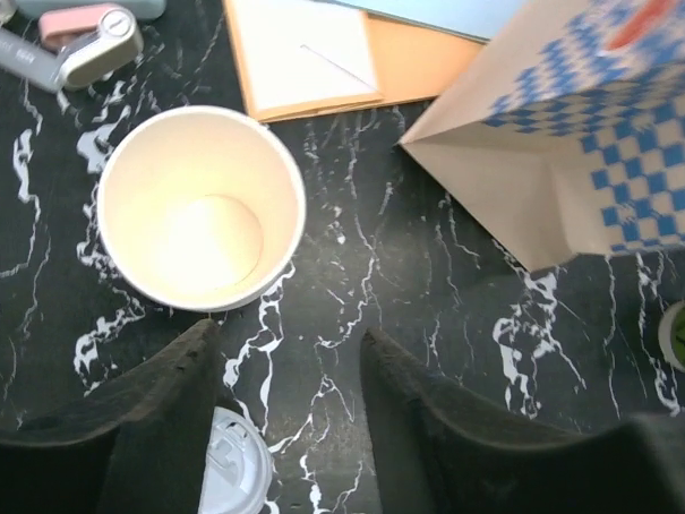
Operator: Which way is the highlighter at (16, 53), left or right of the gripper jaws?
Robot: left
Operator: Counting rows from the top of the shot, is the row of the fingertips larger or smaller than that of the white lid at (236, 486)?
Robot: smaller
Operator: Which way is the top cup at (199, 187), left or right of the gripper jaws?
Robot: left
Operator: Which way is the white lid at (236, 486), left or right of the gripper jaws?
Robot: left
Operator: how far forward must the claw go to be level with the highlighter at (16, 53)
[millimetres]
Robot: 266 millimetres
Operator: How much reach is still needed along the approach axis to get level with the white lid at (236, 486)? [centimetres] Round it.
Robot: 3 centimetres
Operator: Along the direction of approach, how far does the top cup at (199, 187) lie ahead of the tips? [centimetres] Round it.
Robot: 15 centimetres
